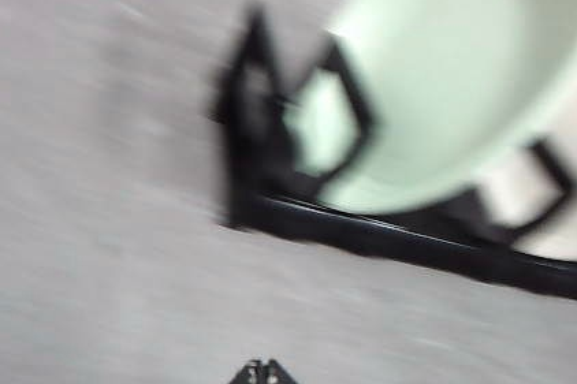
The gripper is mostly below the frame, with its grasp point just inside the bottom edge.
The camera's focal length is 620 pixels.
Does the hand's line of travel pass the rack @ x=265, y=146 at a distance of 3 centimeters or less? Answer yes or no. yes
